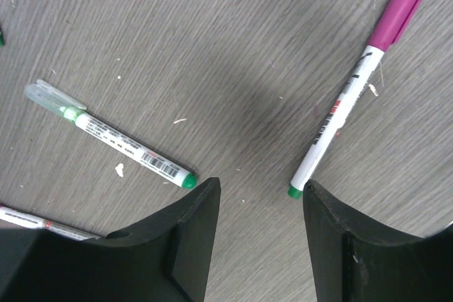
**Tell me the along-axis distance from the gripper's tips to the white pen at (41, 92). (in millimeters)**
Something like 73 mm.

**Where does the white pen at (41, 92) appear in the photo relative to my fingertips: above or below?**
In the photo, the white pen at (41, 92) is above the fingertips.

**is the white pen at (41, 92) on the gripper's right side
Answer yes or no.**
no

